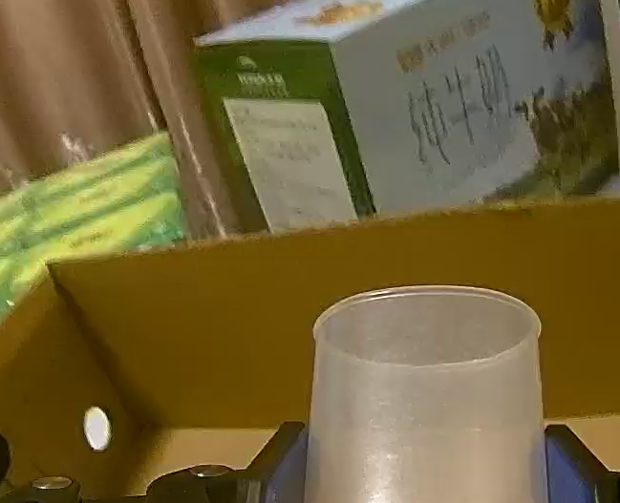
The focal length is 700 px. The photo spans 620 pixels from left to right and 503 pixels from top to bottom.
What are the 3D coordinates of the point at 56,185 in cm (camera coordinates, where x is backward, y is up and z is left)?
(-61.5, 5.9, 22.9)

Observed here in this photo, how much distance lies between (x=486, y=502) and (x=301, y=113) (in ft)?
0.941

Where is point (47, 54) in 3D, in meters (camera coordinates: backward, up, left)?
(-1.441, 0.420, 0.579)

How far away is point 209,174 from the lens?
141.7cm

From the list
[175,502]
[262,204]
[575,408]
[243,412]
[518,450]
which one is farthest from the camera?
[262,204]

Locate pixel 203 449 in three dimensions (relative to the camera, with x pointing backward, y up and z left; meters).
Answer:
(-0.411, -0.116, 0.065)

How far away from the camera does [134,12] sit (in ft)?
4.330

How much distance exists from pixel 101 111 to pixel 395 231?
4.400 feet

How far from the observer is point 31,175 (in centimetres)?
162.8

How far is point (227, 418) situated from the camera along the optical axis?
1.349ft

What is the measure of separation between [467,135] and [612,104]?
19.2 cm

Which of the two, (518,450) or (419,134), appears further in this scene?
(419,134)

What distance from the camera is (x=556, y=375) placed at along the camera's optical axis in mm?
327

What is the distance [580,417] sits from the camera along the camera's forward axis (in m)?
0.339

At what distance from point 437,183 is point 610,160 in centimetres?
22.1

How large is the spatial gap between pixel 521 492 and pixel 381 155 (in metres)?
0.267

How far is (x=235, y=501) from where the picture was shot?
3.92 inches

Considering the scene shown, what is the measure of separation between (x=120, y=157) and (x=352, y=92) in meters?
0.340

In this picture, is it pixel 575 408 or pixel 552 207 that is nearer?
pixel 552 207

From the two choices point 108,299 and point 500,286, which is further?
point 108,299

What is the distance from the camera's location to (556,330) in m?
0.312

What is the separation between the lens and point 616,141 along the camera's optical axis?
0.535 metres

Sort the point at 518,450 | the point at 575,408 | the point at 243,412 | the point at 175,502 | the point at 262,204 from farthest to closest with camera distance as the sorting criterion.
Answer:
1. the point at 262,204
2. the point at 243,412
3. the point at 575,408
4. the point at 518,450
5. the point at 175,502
